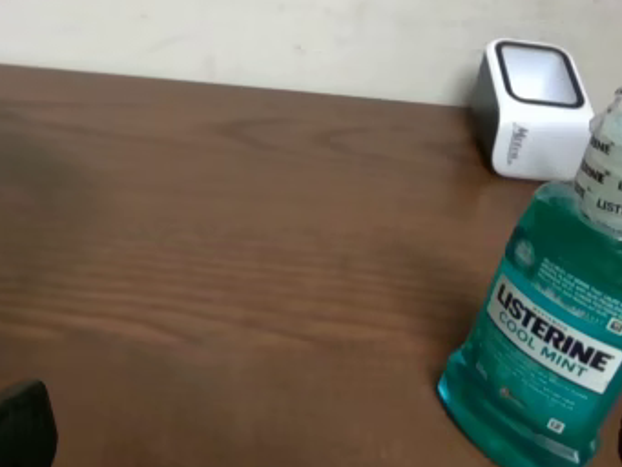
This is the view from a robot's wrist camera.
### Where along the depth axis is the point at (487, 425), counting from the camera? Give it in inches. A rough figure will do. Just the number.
11

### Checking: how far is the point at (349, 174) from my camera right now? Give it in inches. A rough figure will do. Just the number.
19

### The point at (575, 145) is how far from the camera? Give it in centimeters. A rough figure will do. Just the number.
49

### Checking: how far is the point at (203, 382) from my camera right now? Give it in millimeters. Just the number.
306

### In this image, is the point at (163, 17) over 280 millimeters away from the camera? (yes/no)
Yes.

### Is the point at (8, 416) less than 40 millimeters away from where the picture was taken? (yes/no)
No.

